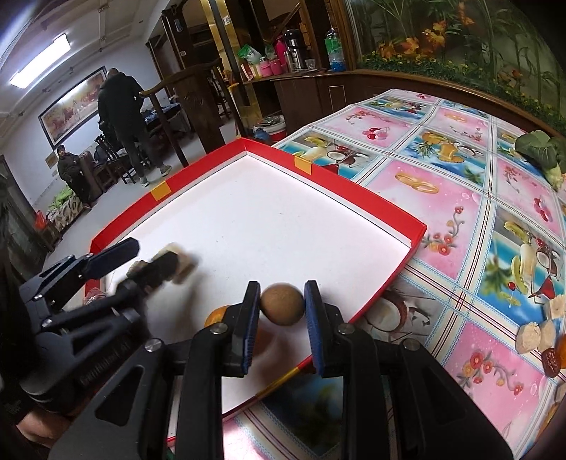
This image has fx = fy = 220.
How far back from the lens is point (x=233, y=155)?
285 millimetres

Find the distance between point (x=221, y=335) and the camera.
72 millimetres

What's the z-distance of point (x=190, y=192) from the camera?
261 millimetres

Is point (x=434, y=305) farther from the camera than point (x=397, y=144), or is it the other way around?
point (x=397, y=144)

